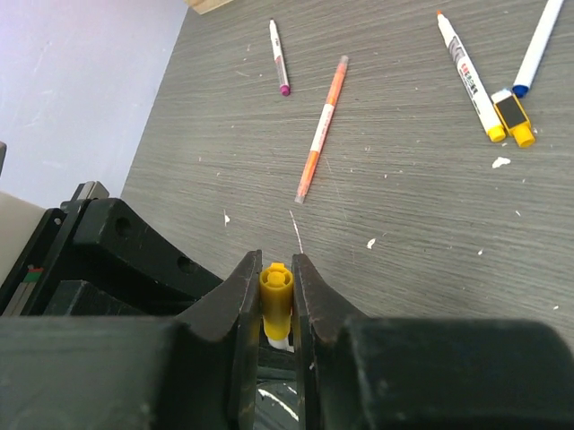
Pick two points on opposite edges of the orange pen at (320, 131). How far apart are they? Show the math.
True size ≈ 15.4 cm
Opposite edges: (298, 201), (346, 56)
Size in the image = √((346 − 298)² + (201 − 56)²) = 153 px
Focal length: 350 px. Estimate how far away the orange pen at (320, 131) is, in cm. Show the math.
Depth = focal length × true size ÷ size in the image = 350 × 15.4 ÷ 153 = 35.2 cm
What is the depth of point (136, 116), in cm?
66.9
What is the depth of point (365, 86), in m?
0.329
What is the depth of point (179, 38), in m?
0.643
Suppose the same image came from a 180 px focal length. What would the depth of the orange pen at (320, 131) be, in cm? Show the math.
Depth = focal length × true size ÷ size in the image = 180 × 15.4 ÷ 153 = 18.1 cm
